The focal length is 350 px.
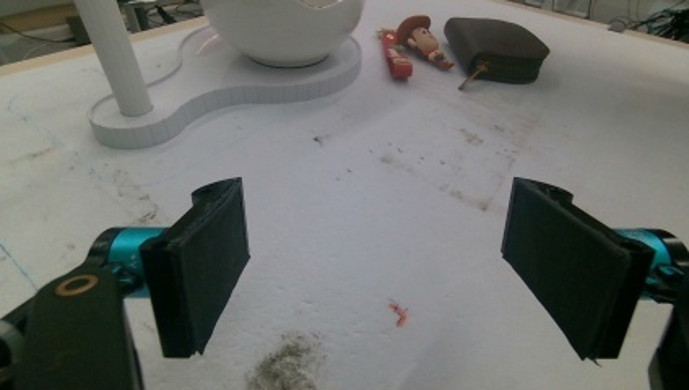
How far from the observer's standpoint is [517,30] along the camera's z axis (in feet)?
1.24

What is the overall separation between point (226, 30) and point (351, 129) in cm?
12.2

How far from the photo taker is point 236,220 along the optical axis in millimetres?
96

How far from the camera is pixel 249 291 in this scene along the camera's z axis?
0.16 meters

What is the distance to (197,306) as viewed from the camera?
7.4 centimetres

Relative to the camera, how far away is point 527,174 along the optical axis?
240mm

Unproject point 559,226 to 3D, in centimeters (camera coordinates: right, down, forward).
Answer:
(5.1, 0.7, 8.3)

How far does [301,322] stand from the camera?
15.1cm

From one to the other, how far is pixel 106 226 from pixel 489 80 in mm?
338

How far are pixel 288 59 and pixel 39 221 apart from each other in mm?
197

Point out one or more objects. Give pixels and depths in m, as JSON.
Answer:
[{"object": "keychain", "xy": [410, 43], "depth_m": 0.372}]

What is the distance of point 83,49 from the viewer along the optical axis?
334mm

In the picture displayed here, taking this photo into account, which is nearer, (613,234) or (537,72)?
(613,234)

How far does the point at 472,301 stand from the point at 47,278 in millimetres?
193

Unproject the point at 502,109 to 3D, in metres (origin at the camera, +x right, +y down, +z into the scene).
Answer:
(0.138, -0.075, 0.307)

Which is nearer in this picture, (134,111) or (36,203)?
(36,203)

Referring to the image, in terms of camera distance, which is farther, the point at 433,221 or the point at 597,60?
the point at 597,60

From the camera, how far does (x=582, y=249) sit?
3.01 inches
